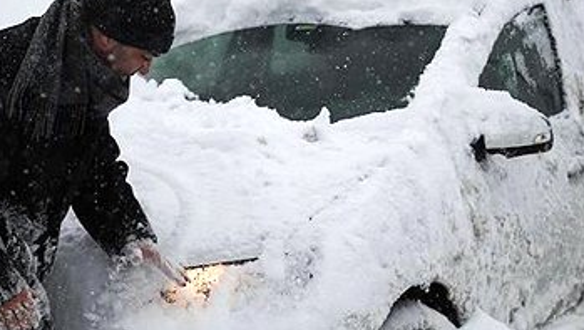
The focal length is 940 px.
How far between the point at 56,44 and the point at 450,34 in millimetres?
1886

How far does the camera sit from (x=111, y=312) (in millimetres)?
2767

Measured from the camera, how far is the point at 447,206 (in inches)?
127

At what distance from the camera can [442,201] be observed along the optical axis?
3214 millimetres

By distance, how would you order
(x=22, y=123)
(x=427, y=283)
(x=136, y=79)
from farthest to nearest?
(x=136, y=79)
(x=427, y=283)
(x=22, y=123)

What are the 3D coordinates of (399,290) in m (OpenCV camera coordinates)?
(0.34, 0.39, 2.93)

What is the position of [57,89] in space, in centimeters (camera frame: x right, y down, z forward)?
(-64, -21, 263)

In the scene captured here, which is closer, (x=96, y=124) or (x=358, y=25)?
(x=96, y=124)

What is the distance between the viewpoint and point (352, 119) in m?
3.50

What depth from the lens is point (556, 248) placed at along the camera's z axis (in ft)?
13.4

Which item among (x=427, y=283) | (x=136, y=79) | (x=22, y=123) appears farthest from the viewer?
(x=136, y=79)

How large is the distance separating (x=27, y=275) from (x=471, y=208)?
5.18 ft

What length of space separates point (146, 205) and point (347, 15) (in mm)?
1684

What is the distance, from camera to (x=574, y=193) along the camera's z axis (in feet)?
14.0

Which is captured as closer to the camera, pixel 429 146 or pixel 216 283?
pixel 216 283

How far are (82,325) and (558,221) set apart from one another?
223 cm

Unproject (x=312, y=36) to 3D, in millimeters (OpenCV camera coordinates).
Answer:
(93, -590, 4305)

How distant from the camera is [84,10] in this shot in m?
2.68

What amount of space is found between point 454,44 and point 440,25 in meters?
0.28

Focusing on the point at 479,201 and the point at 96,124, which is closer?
the point at 96,124

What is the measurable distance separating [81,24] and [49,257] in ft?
2.30

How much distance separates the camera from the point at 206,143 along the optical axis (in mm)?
3285

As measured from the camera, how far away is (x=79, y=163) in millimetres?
2824
